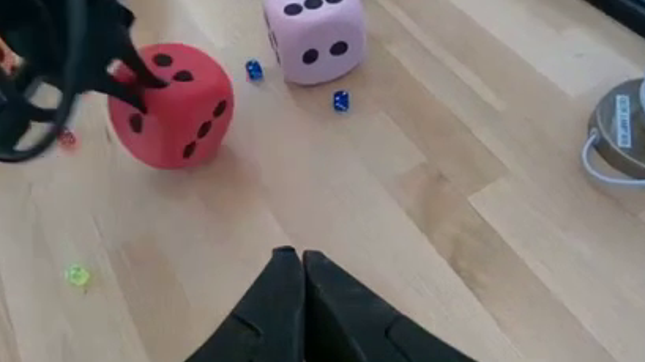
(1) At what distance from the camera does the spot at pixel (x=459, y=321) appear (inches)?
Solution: about 15.0 in
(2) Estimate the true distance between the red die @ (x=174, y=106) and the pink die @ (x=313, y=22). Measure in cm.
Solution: about 14.6 cm
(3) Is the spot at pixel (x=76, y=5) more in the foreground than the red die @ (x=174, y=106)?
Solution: yes
